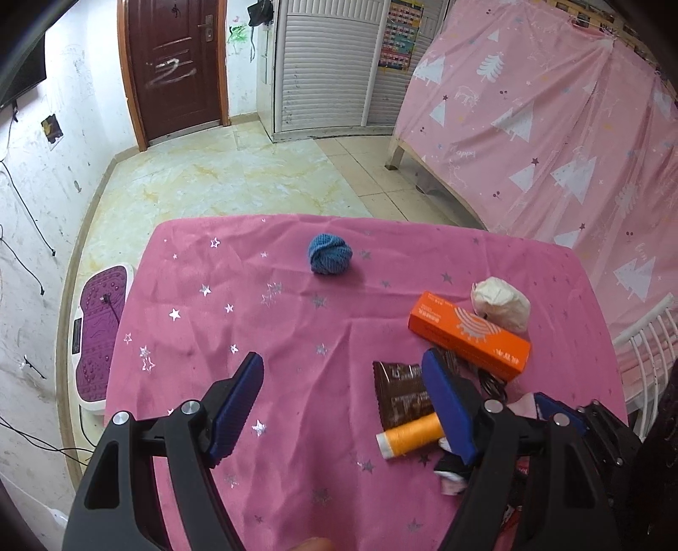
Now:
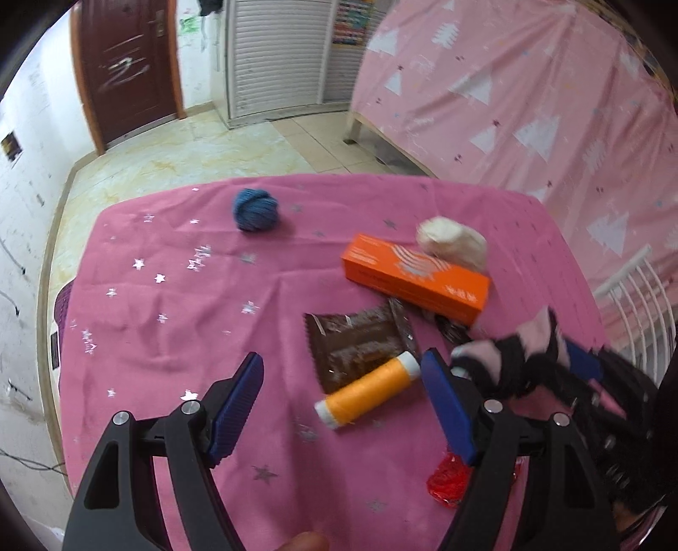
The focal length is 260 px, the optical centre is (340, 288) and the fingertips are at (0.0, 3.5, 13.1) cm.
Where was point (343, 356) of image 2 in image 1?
[404, 401]
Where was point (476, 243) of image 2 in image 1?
[522, 307]
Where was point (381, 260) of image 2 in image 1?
[444, 319]
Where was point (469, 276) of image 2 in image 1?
[515, 341]
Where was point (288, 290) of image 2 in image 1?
[357, 337]
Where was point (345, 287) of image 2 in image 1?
[407, 337]
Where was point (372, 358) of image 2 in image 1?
[427, 404]
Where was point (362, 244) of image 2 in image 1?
[429, 302]
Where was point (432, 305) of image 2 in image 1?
[479, 362]
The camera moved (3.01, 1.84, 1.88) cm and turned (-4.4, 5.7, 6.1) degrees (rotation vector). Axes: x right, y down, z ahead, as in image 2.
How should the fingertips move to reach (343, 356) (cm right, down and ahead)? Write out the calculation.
In image 1: (404, 401)
Lens distortion: too large to triangulate
Depth by eye: about 13.9 cm
Right of the camera = (x - centre x) * depth / focal length = (343 - 340) * 13.9 / 260 = 0.2 cm
Down from the camera = (y - centre y) * depth / focal length = (356 - 288) * 13.9 / 260 = 3.6 cm
From the fingertips = (right, down, depth) - fingertips = (0.2, 3.6, 13.9) - (0.0, 3.5, 13.1) = (0.2, 0.1, 0.8) cm
Would the fingertips close on that exact spot? maybe
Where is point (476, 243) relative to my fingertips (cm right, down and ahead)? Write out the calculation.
In image 1: (522, 307)
Lens distortion: too large to triangulate
Depth by eye: about 16.3 cm
Right of the camera: about 9.6 cm
Down from the camera: about -3.1 cm
From the fingertips = (right, down, depth) - fingertips = (9.6, -3.1, 16.3) - (0.0, 3.5, 13.1) = (9.6, -6.6, 3.2) cm
Would the fingertips close on that exact spot? no
